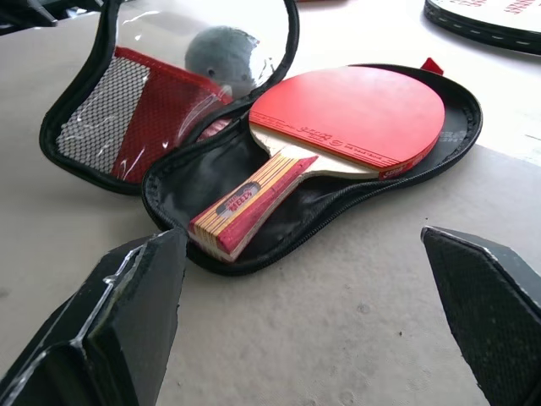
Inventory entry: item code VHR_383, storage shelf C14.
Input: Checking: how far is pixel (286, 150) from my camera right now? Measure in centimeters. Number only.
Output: 20.0
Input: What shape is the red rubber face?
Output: It is rounded, with a straight edge on the side nearest the handle.
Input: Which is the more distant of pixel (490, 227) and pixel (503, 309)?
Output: pixel (490, 227)
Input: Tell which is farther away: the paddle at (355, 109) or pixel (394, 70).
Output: pixel (394, 70)
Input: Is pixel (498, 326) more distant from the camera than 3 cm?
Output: yes
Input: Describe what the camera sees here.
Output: A table tennis paddle with a red rubber face and a striped wooden handle lies on an open black case on a pale grey surface. The case's lid, with a clear window and a red and mesh section, is folded back beside it. Dark gripper fingers show at the lower left and right edges, and part of another black-edged item is at the top right.
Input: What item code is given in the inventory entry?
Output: VHR_383
